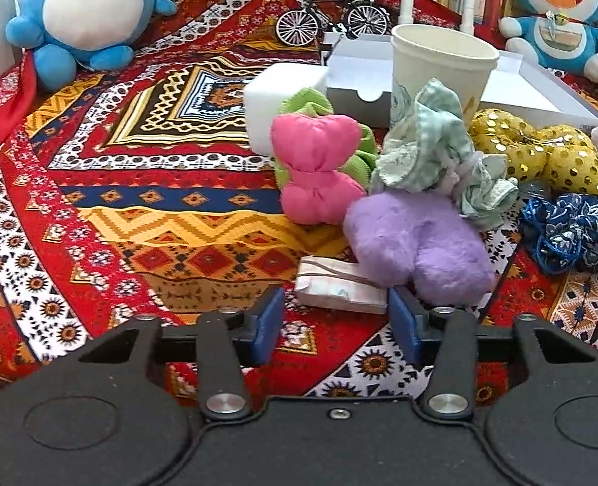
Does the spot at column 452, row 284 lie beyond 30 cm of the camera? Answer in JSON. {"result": false}
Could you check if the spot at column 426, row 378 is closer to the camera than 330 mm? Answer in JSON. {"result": true}
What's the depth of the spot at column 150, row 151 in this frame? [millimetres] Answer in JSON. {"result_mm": 282}
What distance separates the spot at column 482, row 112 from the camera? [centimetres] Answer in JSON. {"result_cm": 25.5}
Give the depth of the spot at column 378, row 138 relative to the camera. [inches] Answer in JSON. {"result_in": 11.5}
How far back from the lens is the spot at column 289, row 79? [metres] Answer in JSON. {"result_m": 0.250}
